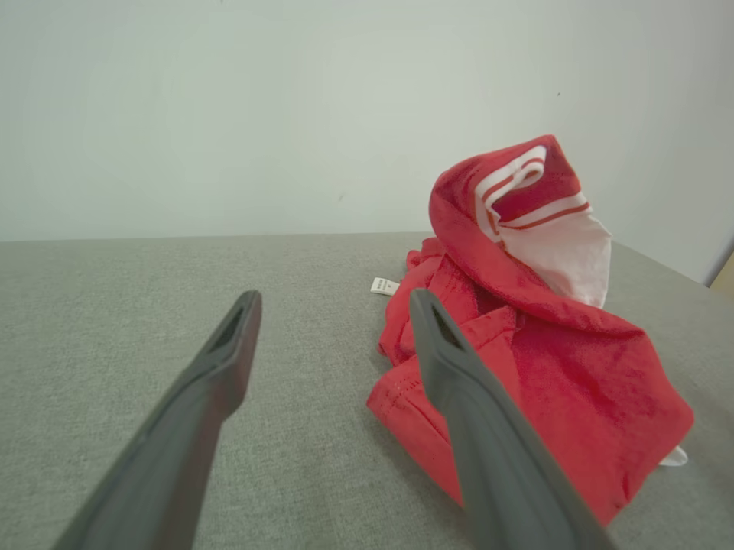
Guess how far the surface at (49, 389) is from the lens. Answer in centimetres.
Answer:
Along the camera's viewing axis, the surface at (49, 389) is 17.7 cm out.
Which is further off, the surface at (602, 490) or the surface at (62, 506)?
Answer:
Comparing the surface at (602, 490) with the surface at (62, 506), the object at greater depth is the surface at (602, 490).
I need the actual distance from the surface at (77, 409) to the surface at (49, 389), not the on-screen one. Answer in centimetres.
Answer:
In the real scene, the surface at (77, 409) and the surface at (49, 389) are separated by 2.3 cm, point to point.
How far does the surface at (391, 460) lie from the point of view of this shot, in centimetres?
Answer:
In this image, the depth of the surface at (391, 460) is roughly 18.9 cm.
